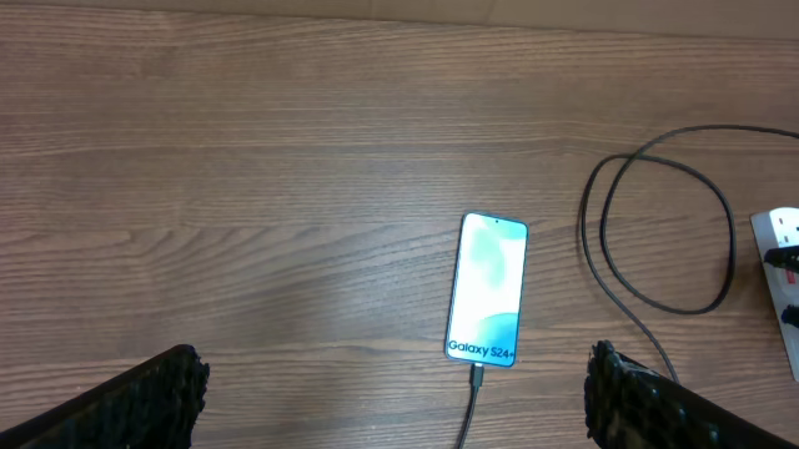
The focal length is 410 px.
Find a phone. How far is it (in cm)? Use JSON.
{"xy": [492, 248], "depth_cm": 44.6}
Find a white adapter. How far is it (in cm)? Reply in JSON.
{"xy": [775, 223], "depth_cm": 48.6}
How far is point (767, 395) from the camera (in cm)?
46.5
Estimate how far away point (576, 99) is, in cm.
51.2
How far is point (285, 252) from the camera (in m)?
0.42
